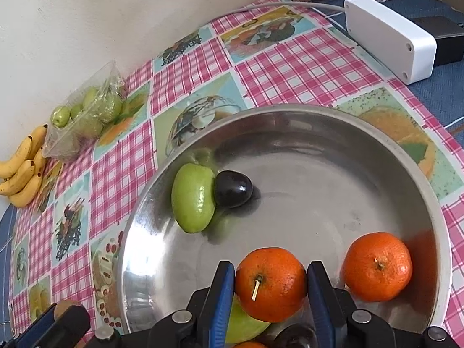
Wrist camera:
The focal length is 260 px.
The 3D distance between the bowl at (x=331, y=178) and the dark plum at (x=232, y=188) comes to seven centimetres.
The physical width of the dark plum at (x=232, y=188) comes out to three centimetres.
